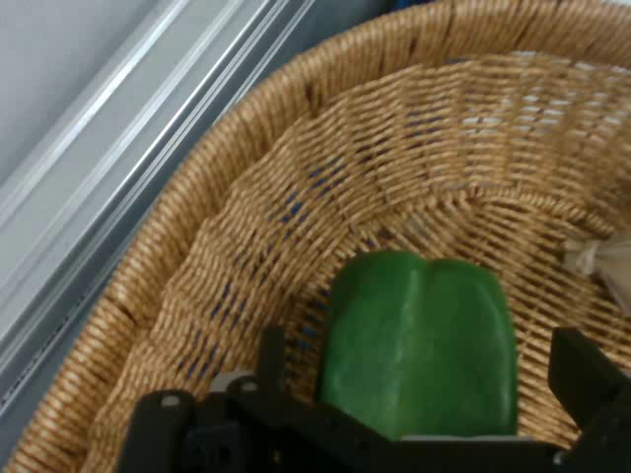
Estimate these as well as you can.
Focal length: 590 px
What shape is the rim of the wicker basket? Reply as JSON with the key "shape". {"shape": "round"}
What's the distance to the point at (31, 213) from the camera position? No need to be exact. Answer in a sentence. The distance between the camera and the point at (31, 213) comes out to 0.32 metres.
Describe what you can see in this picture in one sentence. A green bell pepper sits in a woven tan basket just beyond the black gripper, with a pale object at the right edge and a silver metal rail at the upper left.
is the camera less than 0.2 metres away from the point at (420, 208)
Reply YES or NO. NO
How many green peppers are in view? Just one
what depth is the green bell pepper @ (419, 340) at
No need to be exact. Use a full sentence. The range from the camera to the green bell pepper @ (419, 340) is 0.18 metres.
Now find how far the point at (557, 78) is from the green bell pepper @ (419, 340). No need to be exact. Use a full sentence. Measured point to point, the green bell pepper @ (419, 340) and the point at (557, 78) are 0.12 metres apart.
